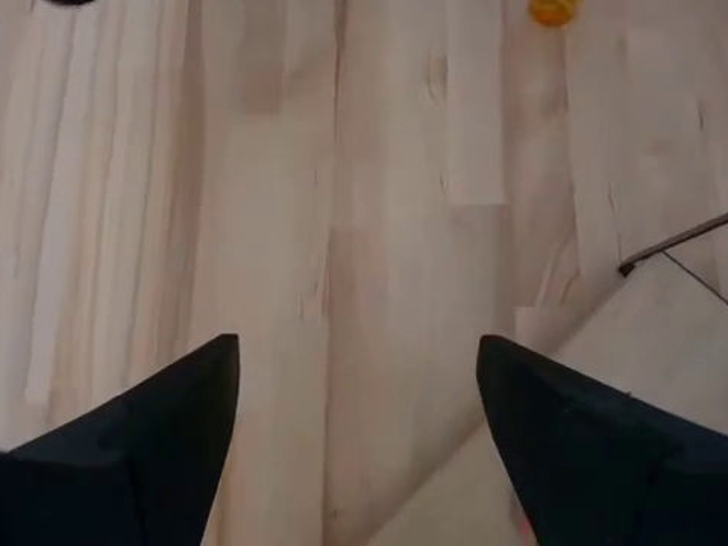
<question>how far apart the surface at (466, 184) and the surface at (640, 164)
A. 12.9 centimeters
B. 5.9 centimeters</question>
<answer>A. 12.9 centimeters</answer>
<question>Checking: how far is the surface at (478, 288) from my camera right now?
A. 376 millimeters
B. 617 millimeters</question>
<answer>A. 376 millimeters</answer>
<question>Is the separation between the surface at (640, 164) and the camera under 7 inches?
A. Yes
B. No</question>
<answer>B. No</answer>
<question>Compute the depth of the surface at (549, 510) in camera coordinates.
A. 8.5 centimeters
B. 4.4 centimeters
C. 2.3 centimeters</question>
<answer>A. 8.5 centimeters</answer>
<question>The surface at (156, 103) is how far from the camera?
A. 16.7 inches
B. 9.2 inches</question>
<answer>A. 16.7 inches</answer>
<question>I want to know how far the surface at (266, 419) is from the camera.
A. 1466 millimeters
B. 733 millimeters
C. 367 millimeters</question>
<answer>C. 367 millimeters</answer>
